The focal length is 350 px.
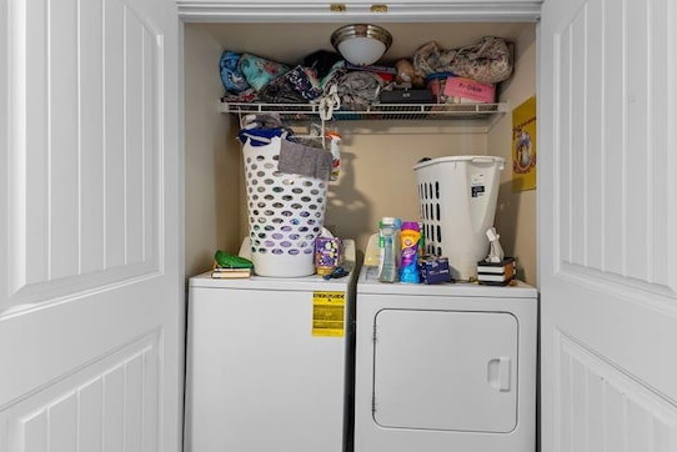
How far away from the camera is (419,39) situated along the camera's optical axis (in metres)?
1.66

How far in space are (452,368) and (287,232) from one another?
81cm

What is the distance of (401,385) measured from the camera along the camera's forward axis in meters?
1.30

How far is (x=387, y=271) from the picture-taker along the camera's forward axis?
4.50ft

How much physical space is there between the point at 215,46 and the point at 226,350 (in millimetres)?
1411

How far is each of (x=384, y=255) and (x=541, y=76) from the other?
2.83 ft

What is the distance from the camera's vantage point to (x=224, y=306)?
1.39 meters

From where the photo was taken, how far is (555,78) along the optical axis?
3.52 feet

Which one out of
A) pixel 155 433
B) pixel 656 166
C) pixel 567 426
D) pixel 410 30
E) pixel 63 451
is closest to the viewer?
pixel 656 166

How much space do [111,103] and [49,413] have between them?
75 centimetres

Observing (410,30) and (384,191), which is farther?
(384,191)

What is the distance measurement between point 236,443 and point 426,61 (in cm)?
188

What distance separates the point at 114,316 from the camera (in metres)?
0.98

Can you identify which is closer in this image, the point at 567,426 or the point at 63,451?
the point at 63,451

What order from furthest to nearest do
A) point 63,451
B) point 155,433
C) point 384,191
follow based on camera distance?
point 384,191 → point 155,433 → point 63,451

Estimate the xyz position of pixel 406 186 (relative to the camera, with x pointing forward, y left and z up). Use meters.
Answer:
(2.04, -0.41, 0.23)

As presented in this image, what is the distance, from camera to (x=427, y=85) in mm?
1799

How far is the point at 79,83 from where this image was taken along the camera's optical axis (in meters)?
0.85

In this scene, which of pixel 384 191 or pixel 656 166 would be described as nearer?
pixel 656 166

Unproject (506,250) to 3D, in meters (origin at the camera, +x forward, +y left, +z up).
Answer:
(1.67, -0.83, -0.12)

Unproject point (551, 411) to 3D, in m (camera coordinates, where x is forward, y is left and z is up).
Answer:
(1.09, -0.69, -0.60)

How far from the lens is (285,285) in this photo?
1.36m

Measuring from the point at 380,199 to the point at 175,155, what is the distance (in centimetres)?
115
